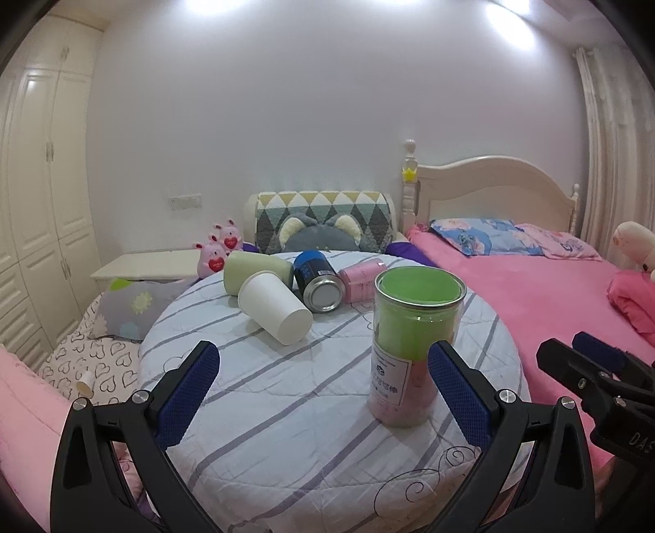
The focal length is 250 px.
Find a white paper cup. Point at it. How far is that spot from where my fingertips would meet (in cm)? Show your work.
Where the fingertips would meet: pixel (321, 335), depth ≈ 13.1 cm
White paper cup: pixel (267, 300), depth ≈ 30.0 cm
Forward = object depth - fingertip depth = 30.0 - 13.1 = 16.9 cm
Right of the fingertips ≈ -6.6 cm
Down from the fingertips ≈ 0.3 cm
Straight-line distance = √(forward² + right² + down²) = √(16.9² + (-6.6)² + 0.3²) = 18.1 cm
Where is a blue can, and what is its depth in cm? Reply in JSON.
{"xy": [321, 289], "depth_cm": 35.5}
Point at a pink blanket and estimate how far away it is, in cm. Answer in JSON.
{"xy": [526, 297], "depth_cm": 64.7}
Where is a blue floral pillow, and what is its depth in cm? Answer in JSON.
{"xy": [471, 235], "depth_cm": 106.4}
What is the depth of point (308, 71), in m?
1.041
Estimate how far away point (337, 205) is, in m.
1.189
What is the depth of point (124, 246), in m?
1.398
